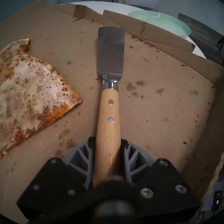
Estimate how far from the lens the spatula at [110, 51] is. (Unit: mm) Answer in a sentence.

Measured from the camera, the spatula at [110, 51] is 181 mm away.

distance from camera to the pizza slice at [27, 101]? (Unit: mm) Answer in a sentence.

Looking through the camera, the pizza slice at [27, 101] is about 129 mm away.

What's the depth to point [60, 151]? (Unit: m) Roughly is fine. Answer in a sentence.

The z-distance from the camera to point [60, 151] is 0.12 m.

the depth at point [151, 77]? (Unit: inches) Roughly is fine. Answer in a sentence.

Along the camera's viewing axis, point [151, 77] is 7 in out.

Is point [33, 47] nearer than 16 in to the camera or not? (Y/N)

Y

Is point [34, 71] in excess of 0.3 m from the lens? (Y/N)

N

